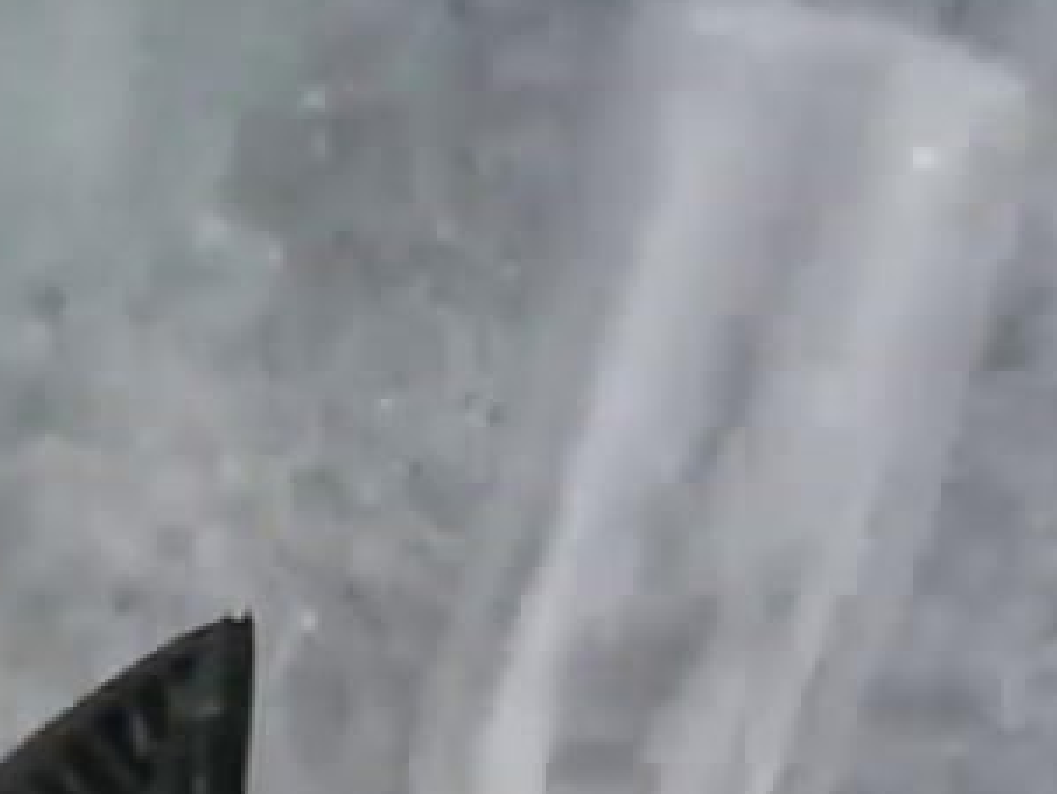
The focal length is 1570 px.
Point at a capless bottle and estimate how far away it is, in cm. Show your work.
Pixel: (796, 292)
Endpoints: (503, 501), (892, 617)
Size in pixels = √((892 - 503)² + (617 - 501)²) = 406 px
Real size ≈ 4.7 cm
Distance from the camera = focal length × real size / size in pixels = 1570 × 4.7 / 406 = 18.2 cm
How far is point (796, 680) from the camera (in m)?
0.18
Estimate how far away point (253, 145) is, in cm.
18.9
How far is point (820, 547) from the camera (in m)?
0.18
